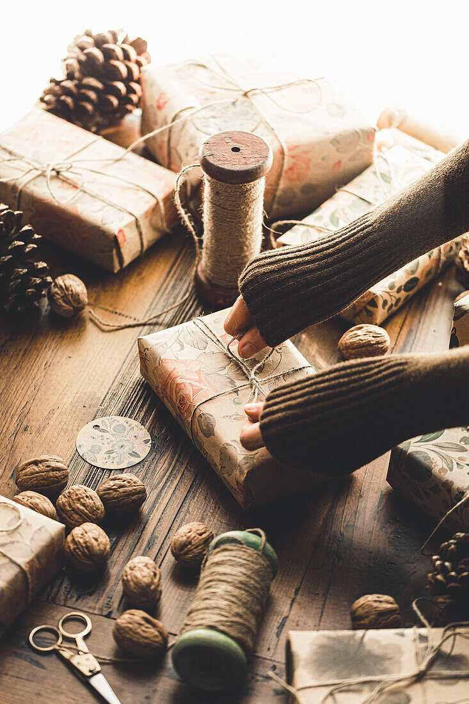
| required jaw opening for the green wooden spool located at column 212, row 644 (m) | 0.045 |
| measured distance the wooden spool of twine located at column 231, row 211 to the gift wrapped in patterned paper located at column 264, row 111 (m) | 0.187 |
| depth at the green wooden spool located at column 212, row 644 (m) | 0.705 |
